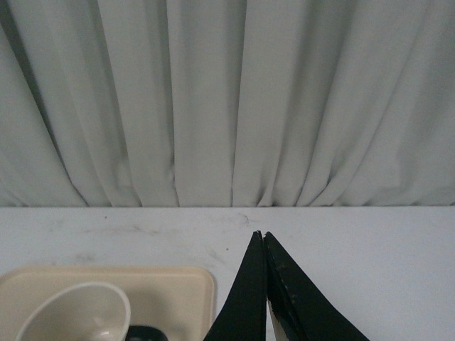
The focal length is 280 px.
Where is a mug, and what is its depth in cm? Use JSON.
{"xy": [75, 312], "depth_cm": 29.6}
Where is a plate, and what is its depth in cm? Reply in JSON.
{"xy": [178, 285], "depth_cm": 39.5}
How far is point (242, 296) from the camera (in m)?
0.07
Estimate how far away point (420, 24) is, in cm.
32.7
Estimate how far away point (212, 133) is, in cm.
43.0
